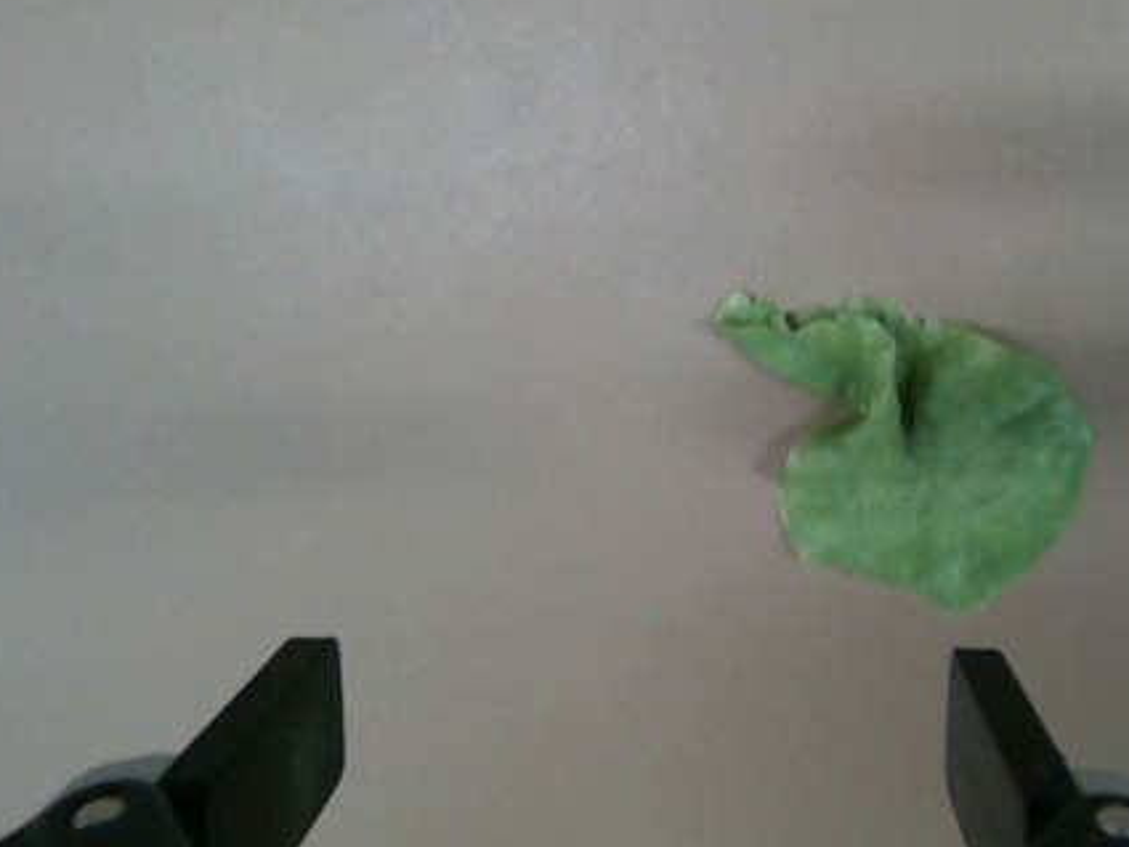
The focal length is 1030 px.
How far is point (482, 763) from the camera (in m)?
0.42
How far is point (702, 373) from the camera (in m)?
0.38
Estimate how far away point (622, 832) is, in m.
0.41
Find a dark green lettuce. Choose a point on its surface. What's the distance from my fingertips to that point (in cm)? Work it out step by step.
Where the fingertips would meet: pixel (647, 697), depth ≈ 16.4 cm
Dark green lettuce: pixel (928, 455), depth ≈ 37.2 cm
Forward = object depth − fingertip depth = 37.2 − 16.4 = 20.8 cm
Right of the fingertips ≈ 8.8 cm
Down from the fingertips ≈ -0.9 cm
Straight-line distance = √(forward² + right² + down²) = √(20.8² + 8.8² + (-0.9)²) = 22.6 cm
